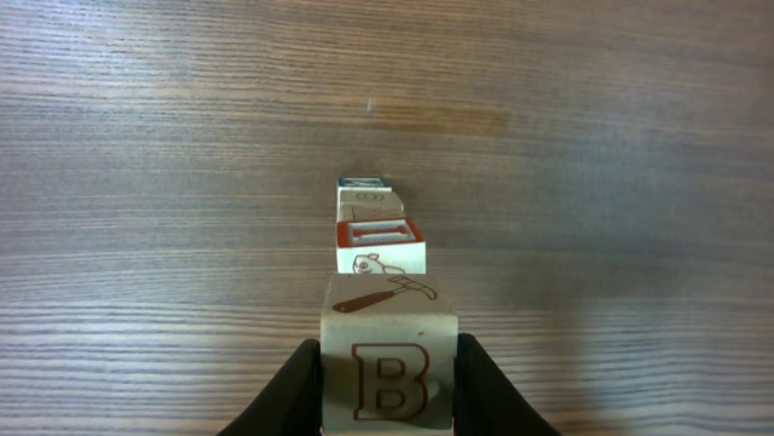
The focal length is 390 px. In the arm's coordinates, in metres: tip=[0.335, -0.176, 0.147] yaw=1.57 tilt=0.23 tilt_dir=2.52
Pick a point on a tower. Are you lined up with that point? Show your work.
Tower: pixel (380, 246)
Where the gripper would land: (384, 358)
Gap right in the image ≈ 0.003 m
Gap up in the image ≈ 0.015 m
Image right, in the arm's axes = (cos(yaw), sin(yaw)) = (cos(1.57), sin(1.57)) = (0.001, 1.000)
Image up, in the arm's axes = (-sin(yaw), cos(yaw)) = (-1.000, 0.001)
Move = gap right * image right + gap up * image up = 0.003 * (0.001, 1.000) + 0.015 * (-1.000, 0.001) = (-0.015, 0.003) m
Goal = tip + move = (0.335, -0.176) + (-0.015, 0.003) = (0.320, -0.173) m
Length of the move = sqrt((-0.015)^2 + 0.003^2) = 0.015 m
Lined up (within 0.02 m)? 0.015 < 0.02, so yes
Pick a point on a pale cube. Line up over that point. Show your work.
Pale cube: pixel (390, 321)
Where the gripper would land: (384, 358)
Gap right in the image ≈ 0.000 m
Gap up in the image ≈ 0.012 m
Image right, in the arm's axes = (cos(yaw), sin(yaw)) = (cos(1.57), sin(1.57)) = (0.001, 1.000)
Image up, in the arm's axes = (-sin(yaw), cos(yaw)) = (-1.000, 0.001)
Move = gap right * image right + gap up * image up = 0.000 * (0.001, 1.000) + 0.012 * (-1.000, 0.001) = (-0.012, 0.000) m
Goal = tip + move = (0.335, -0.176) + (-0.012, 0.000) = (0.323, -0.176) m
Length of the move = sqrt((-0.012)^2 + 0.000^2) = 0.012 m
Lined up already (within 0.02 m)? 0.012 < 0.02, so yes
